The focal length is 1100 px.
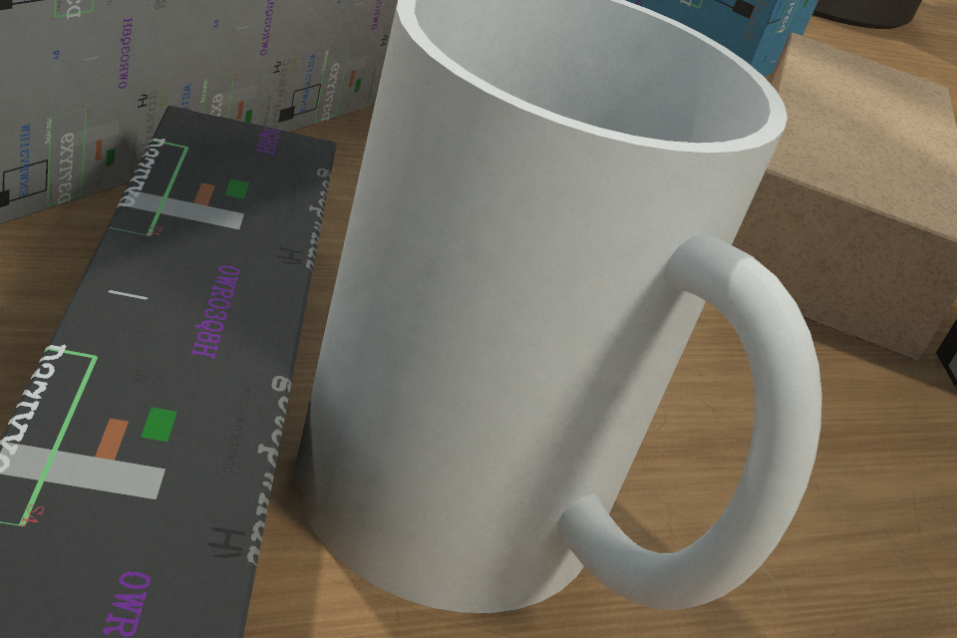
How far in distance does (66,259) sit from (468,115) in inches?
6.10

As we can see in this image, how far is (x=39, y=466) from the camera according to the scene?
0.18 meters

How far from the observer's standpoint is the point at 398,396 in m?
0.20

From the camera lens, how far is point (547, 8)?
217mm

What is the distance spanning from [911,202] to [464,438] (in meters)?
0.21

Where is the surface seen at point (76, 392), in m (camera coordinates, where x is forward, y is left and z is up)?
(0.193, 0.071, -0.013)

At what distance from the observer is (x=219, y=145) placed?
0.911 feet

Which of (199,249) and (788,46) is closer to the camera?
(199,249)

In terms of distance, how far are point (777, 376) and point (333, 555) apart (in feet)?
0.34

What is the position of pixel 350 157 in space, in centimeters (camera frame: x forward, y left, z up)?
(36.4, 4.3, 5.4)

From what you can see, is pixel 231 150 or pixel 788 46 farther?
pixel 788 46

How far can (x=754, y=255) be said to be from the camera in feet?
1.14

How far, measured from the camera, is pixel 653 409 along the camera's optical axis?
21.1 centimetres

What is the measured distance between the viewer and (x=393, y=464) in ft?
0.67

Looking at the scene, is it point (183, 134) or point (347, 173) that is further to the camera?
point (347, 173)

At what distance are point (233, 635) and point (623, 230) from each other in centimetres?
8.4

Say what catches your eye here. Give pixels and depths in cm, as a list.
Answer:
- mug (546, 307): 17.8 cm

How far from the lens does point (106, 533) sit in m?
0.17
